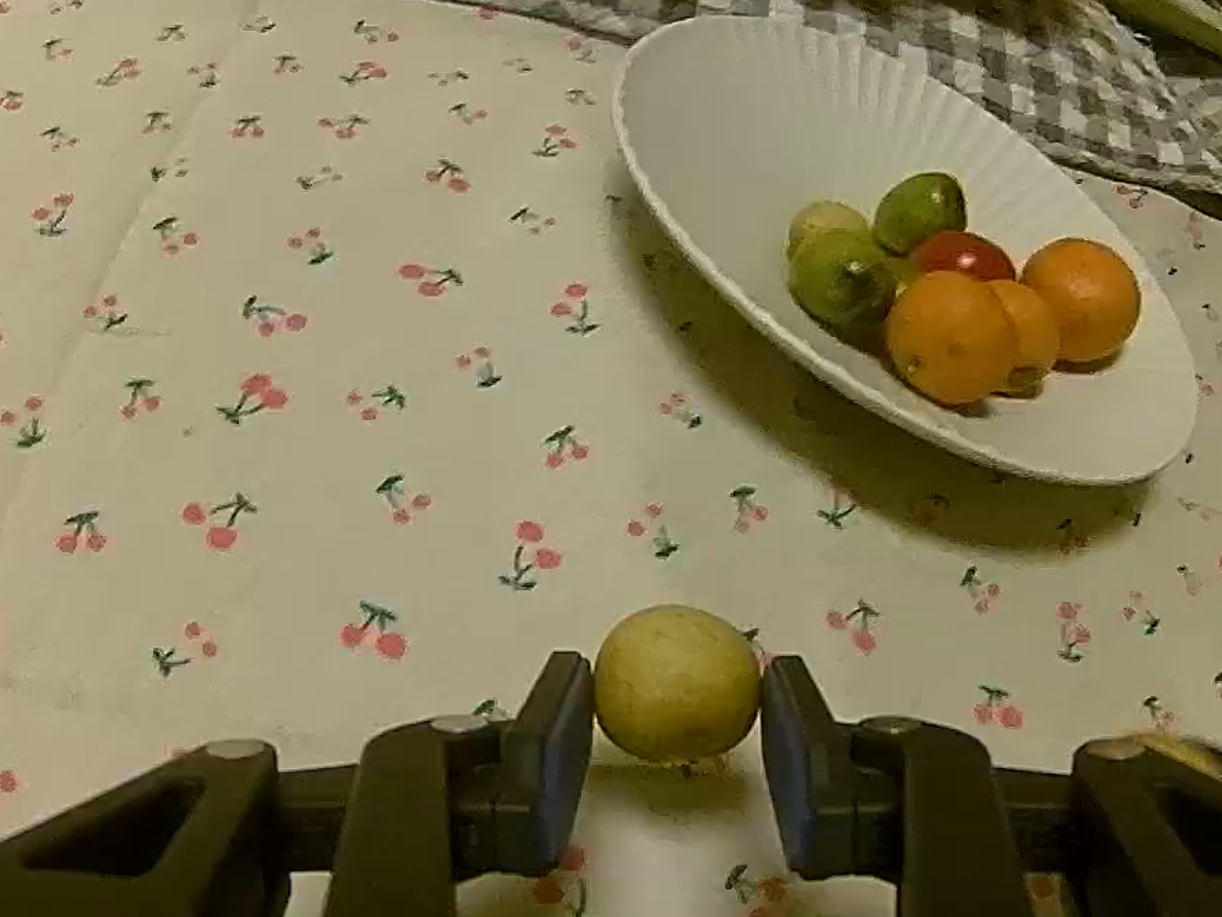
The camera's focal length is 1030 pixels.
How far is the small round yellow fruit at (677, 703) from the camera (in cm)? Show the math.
True size ≈ 2.4 cm
Opposite edges: (677, 605), (677, 764)
Apparent size = 764 − 605 = 159 px
Depth = focal length × true size ÷ apparent size = 1030 × 2.4 ÷ 159 = 15.5 cm
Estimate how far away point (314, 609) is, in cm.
20.2
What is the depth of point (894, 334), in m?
0.27
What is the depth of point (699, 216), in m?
0.29
